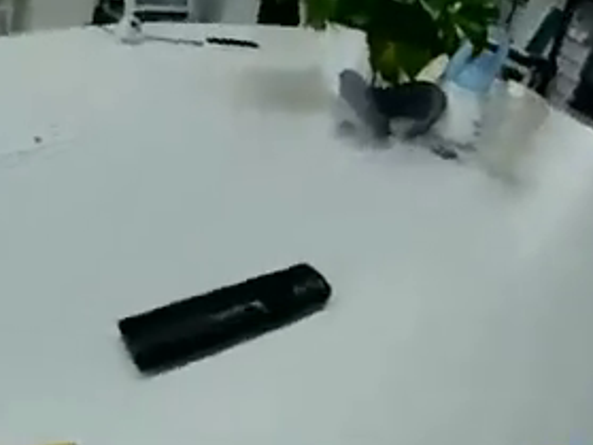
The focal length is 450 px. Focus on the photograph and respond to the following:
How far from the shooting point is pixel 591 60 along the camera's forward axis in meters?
4.715

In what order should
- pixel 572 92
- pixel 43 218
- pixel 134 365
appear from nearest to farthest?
pixel 134 365, pixel 43 218, pixel 572 92

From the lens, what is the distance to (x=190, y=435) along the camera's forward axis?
8.77 inches

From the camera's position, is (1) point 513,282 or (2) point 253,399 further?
(1) point 513,282

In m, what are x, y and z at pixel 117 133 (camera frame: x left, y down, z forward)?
(0.207, -0.104, 0.488)

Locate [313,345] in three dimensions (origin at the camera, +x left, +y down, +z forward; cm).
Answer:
(-1.1, 8.3, 29.6)

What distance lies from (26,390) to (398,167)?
1.589 ft

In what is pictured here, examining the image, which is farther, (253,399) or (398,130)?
(398,130)

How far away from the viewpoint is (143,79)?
644 millimetres

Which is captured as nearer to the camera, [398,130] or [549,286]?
[549,286]

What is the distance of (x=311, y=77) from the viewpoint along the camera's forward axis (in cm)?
82.0

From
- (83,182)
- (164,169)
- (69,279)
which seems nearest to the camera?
(69,279)

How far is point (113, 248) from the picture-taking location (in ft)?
1.087

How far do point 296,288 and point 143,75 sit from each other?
1.652 feet

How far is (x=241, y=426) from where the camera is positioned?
0.234 m

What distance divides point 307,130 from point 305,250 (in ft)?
0.850

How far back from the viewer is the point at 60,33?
0.814m

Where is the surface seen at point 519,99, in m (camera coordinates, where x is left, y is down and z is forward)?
(-0.314, -0.175, 0.564)

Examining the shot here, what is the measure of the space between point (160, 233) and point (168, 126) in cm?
21.4

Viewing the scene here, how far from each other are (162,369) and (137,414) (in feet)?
0.116

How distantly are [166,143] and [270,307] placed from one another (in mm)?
268

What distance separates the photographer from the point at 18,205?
0.344m

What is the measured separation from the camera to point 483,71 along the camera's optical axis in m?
0.627
